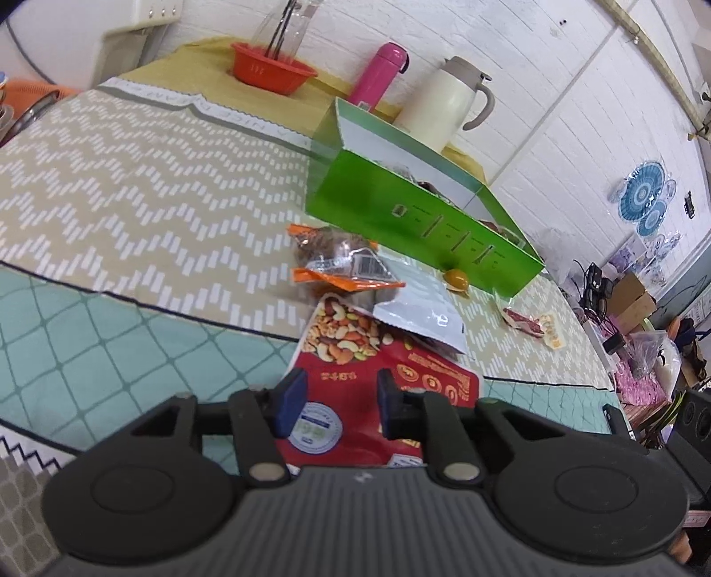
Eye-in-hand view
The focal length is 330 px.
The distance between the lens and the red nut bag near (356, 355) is 186 mm.
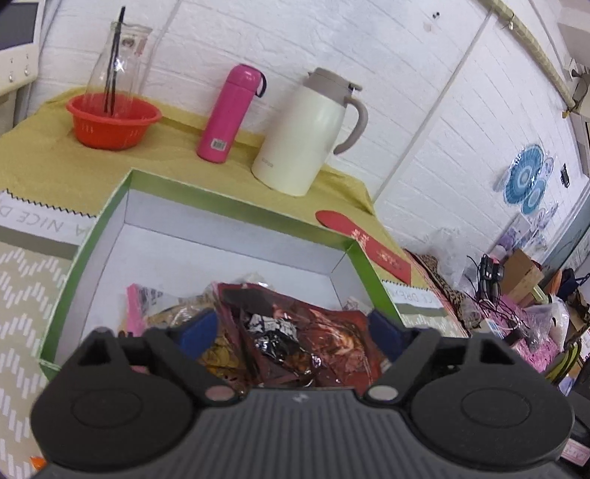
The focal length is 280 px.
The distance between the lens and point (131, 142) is 392 mm.
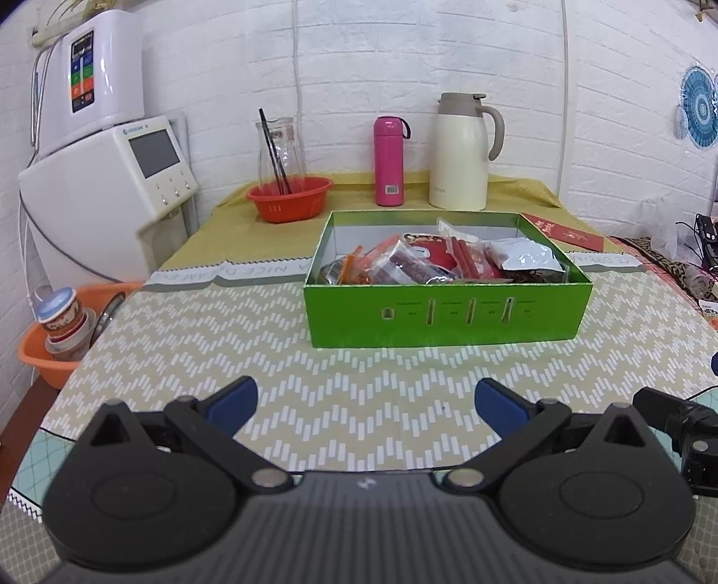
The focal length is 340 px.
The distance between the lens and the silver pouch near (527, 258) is 320 mm.
